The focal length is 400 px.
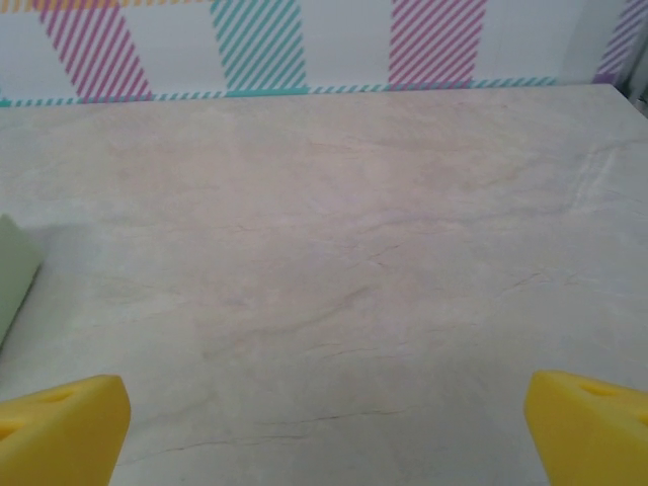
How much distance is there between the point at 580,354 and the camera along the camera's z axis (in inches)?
7.42

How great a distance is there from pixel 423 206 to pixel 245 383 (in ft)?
0.532

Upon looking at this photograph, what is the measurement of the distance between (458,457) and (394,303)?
79 millimetres

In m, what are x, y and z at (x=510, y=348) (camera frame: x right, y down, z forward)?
(0.094, 0.051, 0.193)

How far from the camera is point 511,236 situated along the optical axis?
245mm

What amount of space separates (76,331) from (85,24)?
0.338m

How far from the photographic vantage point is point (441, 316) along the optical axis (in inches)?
8.21

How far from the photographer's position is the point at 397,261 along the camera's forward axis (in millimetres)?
237

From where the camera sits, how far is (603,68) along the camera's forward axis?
403 millimetres

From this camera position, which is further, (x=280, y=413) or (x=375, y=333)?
(x=375, y=333)

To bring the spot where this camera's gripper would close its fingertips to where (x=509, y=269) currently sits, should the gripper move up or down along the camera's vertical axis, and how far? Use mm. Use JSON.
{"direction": "up", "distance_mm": 20}

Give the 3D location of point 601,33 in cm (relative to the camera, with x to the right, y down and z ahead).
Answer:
(27.4, -20.4, 38.3)

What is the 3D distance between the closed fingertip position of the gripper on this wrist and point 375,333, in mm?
115

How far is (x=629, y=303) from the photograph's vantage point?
207mm

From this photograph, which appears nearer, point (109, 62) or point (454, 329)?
point (454, 329)

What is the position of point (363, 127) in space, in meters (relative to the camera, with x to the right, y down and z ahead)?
(0.039, -0.103, 0.348)

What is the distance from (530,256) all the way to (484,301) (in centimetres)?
4.7

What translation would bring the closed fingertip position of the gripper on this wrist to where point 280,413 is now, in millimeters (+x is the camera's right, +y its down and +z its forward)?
(-19, 41, 85)

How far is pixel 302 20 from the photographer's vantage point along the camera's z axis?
385 mm

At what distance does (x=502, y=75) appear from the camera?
41.5 centimetres

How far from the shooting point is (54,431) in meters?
0.070

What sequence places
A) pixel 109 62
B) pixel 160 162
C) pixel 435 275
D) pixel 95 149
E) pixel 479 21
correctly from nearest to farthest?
pixel 435 275, pixel 160 162, pixel 95 149, pixel 479 21, pixel 109 62

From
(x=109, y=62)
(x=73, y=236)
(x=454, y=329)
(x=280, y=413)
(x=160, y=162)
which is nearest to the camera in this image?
(x=280, y=413)

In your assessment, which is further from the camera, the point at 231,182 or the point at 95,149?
the point at 95,149

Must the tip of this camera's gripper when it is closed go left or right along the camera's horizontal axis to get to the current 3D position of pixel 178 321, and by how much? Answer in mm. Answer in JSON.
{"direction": "left", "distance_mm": 78}

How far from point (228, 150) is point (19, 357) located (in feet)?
0.673

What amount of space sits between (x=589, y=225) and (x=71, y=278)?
32.5 cm
